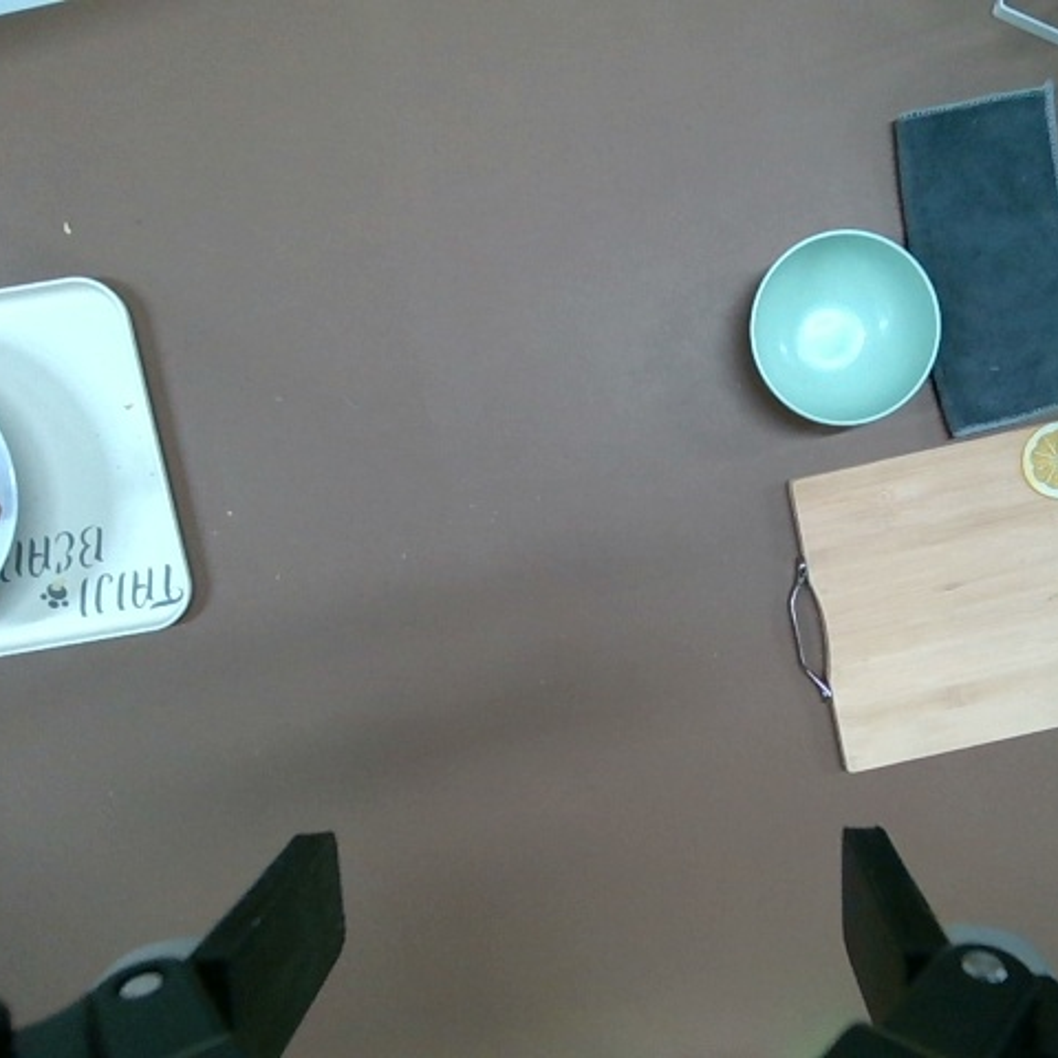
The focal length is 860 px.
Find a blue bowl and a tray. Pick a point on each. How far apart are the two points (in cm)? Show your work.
Blue bowl: pixel (845, 325), depth ≈ 62.9 cm
Tray: pixel (45, 351), depth ≈ 62.5 cm
Offset in the image plane ≈ 59.2 cm
Depth offset = 62.9 - 62.5 = 0.4 cm
Distance = √(offset in the image plane² + depth offset²) = √(59.2² + 0.4²) = 59.2 cm
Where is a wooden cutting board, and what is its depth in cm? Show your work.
Position in the image: (970, 594)
Edge pixels: (994, 437), (1055, 726)
Apparent span = √((1055 - 994)² + (726 - 437)²) = 295 px
Actual span ≈ 23.4 cm
Distance from the camera = focal length · actual span / apparent span = 860 · 23.4 / 295 = 68.2 cm
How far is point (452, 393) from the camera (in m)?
0.637
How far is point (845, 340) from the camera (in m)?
0.631
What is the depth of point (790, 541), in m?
0.656
